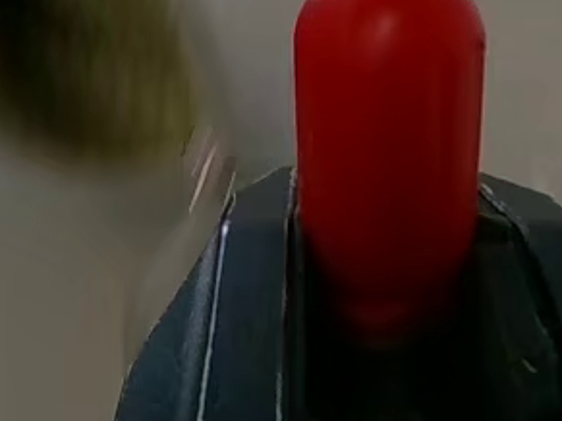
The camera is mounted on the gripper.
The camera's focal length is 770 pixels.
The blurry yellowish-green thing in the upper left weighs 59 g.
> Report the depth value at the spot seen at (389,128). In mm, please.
64
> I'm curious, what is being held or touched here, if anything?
a glossy red cylinder with a rounded end
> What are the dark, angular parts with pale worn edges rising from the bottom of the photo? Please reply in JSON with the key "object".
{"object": "gripper fingers"}
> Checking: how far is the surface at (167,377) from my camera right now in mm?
63
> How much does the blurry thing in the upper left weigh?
59 g
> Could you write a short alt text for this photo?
A close-up of a shiny red rounded cylinder between dark angular parts, with a blurry yellowish-green shape in the upper left.
